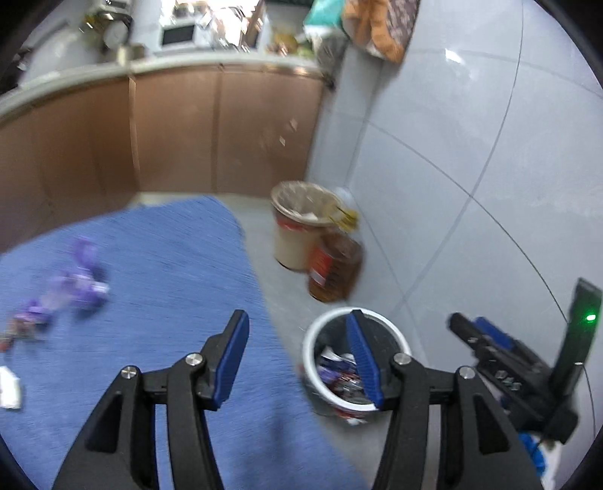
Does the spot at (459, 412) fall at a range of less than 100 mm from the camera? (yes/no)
Yes
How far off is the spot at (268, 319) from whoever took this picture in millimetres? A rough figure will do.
~247 mm
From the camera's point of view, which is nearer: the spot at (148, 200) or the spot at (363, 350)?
The spot at (363, 350)
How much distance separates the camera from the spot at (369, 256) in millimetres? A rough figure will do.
~739 mm
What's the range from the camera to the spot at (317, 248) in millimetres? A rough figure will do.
~779 mm
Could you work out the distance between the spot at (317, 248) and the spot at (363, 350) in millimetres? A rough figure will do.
~696 mm
